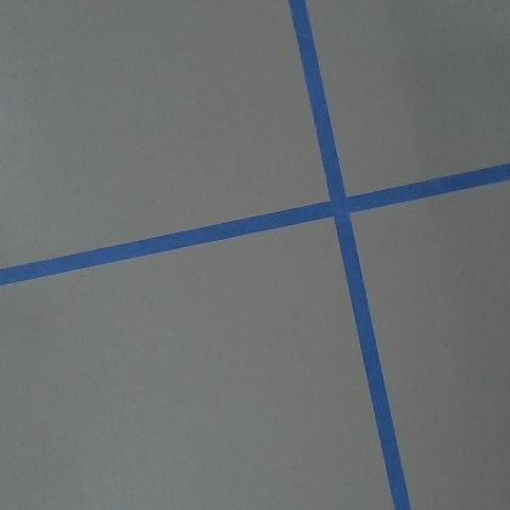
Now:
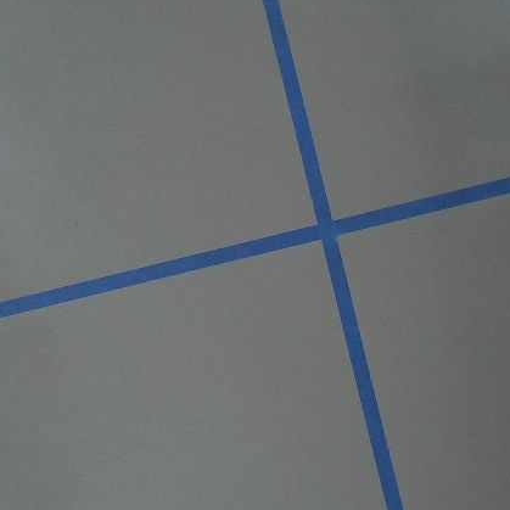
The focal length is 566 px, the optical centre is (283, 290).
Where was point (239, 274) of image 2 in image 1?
[247, 249]
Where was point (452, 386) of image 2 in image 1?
[462, 372]
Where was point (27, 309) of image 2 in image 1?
[23, 279]
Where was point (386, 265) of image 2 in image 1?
[400, 246]
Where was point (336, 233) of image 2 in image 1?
[349, 210]
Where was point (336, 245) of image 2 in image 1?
[348, 222]
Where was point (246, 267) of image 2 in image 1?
[255, 242]
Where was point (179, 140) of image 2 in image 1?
[189, 107]
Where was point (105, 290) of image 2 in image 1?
[106, 261]
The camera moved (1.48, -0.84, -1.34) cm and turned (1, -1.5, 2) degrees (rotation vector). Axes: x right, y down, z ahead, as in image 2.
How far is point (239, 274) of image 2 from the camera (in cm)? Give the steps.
Match in image 1: (247, 249)
Lens distortion: small
Corrected for the turn = (247, 249) rotated by (-1, 1.5, -2) degrees = (261, 260)
Shift in x = 261 - 239 = 22 px
Pixels from centre = 261 - 283 = -22 px
Depth = (focal length * move right - pixels from centre * move ahead) / shift = (566 * 1.48 - (-22) * (-1.34)) / 22 = (837.68 - 29.48) / 22 = 808.2 / 22 = 36.7 cm
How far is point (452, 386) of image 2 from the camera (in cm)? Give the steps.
Match in image 1: (462, 372)
Lens distortion: small
Corrected for the turn = (462, 372) rotated by (-1, 1.5, -2) degrees = (482, 376)
Shift in x = 482 - 452 = 30 px
Pixels from centre = 482 - 283 = 199 px
Depth = (focal length * move right - pixels from centre * move ahead) / shift = (566 * 1.48 - 199 * (-1.34)) / 30 = (837.68 - (-266.66)) / 30 = 1104.34 / 30 = 36.8 cm
